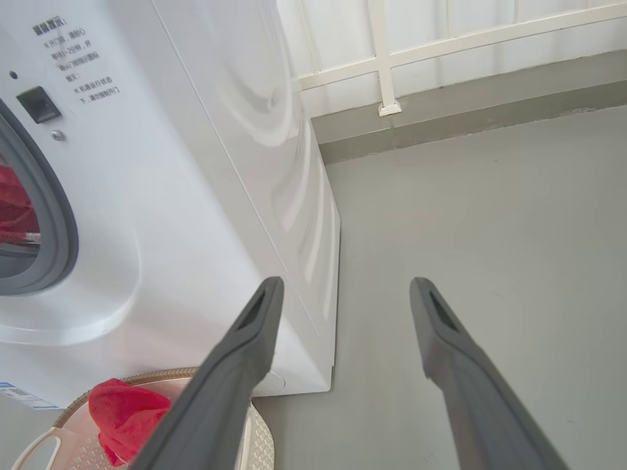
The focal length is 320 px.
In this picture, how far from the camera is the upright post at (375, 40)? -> 1.063m
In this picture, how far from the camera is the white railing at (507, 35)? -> 1.037m
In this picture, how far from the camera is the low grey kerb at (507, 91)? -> 1.077m
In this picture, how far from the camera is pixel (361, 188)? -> 1.022m
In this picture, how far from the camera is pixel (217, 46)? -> 0.331m
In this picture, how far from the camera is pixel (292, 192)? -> 0.485m
